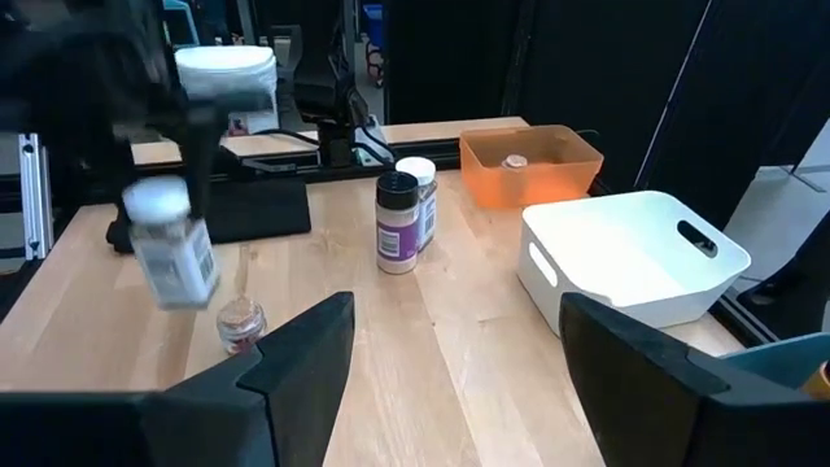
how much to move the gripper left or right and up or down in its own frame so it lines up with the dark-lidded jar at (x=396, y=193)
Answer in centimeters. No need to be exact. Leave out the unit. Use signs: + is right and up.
(-3, -5)
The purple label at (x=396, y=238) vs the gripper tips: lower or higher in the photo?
higher
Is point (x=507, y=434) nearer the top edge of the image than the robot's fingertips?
no
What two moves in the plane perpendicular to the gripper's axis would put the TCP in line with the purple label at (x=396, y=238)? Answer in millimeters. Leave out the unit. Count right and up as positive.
(-36, -107)
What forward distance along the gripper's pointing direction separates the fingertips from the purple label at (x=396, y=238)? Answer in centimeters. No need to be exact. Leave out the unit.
33
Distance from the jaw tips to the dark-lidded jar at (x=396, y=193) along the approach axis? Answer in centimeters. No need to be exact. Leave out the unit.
32
